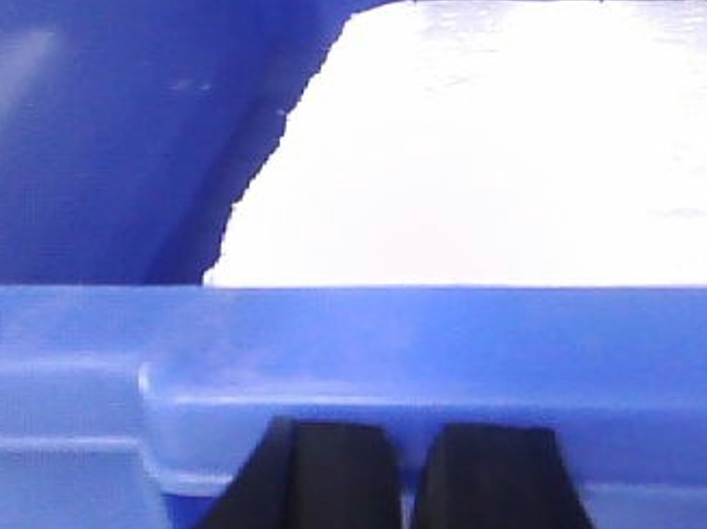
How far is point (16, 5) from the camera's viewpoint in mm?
306

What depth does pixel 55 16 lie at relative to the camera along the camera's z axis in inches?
13.03

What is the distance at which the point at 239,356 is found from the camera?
133 mm

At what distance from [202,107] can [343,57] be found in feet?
0.235

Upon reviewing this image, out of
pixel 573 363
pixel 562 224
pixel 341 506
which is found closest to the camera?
pixel 341 506

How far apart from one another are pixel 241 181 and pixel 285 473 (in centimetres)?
37.7

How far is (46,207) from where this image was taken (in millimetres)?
321

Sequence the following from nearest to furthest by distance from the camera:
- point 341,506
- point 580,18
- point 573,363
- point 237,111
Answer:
point 341,506 → point 573,363 → point 580,18 → point 237,111

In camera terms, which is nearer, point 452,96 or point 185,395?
point 185,395

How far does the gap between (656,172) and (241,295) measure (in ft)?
0.688

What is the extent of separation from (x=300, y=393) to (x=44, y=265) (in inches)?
8.25

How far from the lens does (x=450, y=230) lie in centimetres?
30.7

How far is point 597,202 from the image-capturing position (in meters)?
0.313

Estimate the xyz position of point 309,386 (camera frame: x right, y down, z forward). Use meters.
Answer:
(-0.005, 0.015, 0.128)

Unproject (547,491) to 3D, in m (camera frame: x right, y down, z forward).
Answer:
(0.019, 0.023, 0.107)

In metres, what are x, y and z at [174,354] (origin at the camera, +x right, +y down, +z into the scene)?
(-0.022, 0.011, 0.135)

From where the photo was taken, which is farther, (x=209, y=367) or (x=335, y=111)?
(x=335, y=111)

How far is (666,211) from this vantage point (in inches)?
12.20

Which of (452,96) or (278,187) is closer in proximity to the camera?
(278,187)

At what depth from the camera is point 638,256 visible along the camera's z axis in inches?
11.72

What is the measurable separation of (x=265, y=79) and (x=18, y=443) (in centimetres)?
42.8

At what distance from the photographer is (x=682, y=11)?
44.0cm
